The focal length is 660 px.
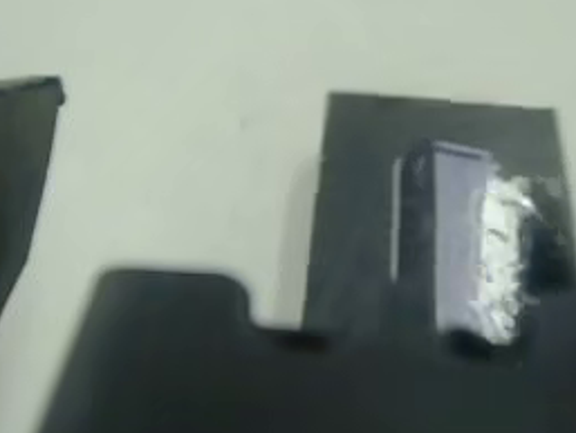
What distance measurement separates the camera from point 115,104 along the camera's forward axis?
18.1 cm

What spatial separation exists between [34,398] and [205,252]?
0.152ft

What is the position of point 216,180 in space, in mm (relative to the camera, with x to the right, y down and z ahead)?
(-18, -9, 169)

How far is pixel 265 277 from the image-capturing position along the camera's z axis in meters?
0.157

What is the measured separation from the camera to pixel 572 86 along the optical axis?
0.182 meters

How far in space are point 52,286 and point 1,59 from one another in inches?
2.86

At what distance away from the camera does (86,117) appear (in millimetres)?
180

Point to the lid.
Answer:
(433, 189)

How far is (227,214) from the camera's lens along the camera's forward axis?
0.165m

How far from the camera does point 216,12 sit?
19.7 cm

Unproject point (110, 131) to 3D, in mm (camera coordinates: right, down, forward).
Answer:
(-47, -23, 177)

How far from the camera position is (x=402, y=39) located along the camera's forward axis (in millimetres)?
191

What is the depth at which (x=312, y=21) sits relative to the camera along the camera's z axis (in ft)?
0.640
